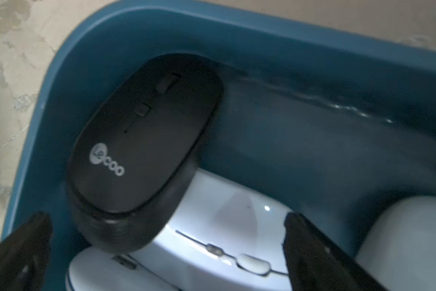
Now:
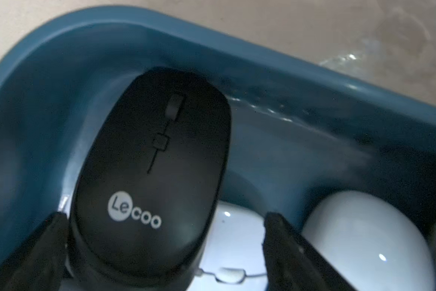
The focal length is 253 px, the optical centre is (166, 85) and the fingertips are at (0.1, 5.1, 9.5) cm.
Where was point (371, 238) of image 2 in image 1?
out of view
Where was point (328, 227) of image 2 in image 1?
[393, 238]
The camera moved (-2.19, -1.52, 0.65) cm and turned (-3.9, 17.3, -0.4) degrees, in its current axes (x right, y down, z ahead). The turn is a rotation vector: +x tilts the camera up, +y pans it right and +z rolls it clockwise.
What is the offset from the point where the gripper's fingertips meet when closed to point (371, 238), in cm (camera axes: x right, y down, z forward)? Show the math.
Match in image 1: out of view, so can't triangulate
Depth ~ 11.9 cm
Right of the camera ~ 9.7 cm
Down from the camera ~ 6.7 cm
Offset = (right, down, depth) - fingertips = (9.7, 6.7, 11.9) - (0.1, 5.1, 9.5) = (9.6, 1.6, 2.4) cm
If I closed now, would that point be between the fingertips? no
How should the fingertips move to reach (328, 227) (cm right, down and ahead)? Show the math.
Match in image 1: (393, 238)
Lens distortion: small
Without the rotation = (393, 238) rotated by (3.9, -17.3, 0.4) degrees = (276, 192)
Parallax in x = 276 - 328 = -52 px
Pixels from centre = 276 - 166 = 110 px
Depth = (focal length * move right - pixels from centre * move ahead) / parallax = (253 * (-2.19) - 110 * 0.65) / (-52) = (-554.07 - 71.5) / (-52) = -625.57 / (-52) = 12.0 cm
Right of the camera ~ 7.7 cm
Down from the camera ~ 6.3 cm
Offset = (right, down, depth) - fingertips = (7.7, 6.3, 12.0) - (0.1, 5.1, 9.5) = (7.6, 1.2, 2.5) cm
If I closed now, would that point be between the fingertips? no
